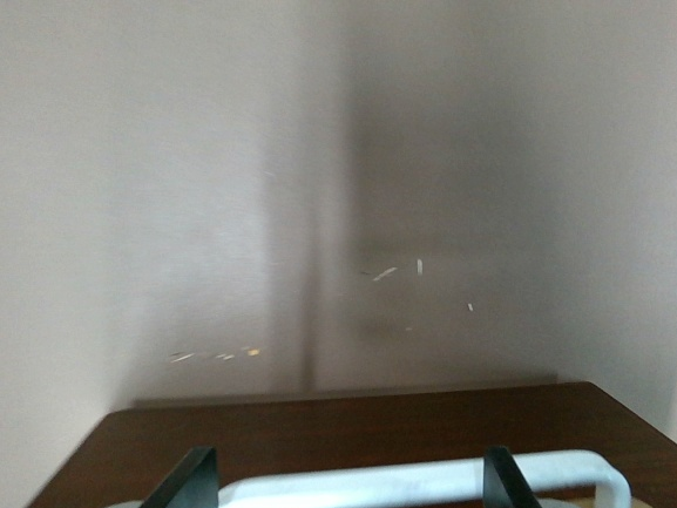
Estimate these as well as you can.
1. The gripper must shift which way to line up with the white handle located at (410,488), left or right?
right
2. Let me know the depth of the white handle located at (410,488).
19.0 centimeters
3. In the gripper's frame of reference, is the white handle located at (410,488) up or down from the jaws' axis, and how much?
down by 2.5 centimeters
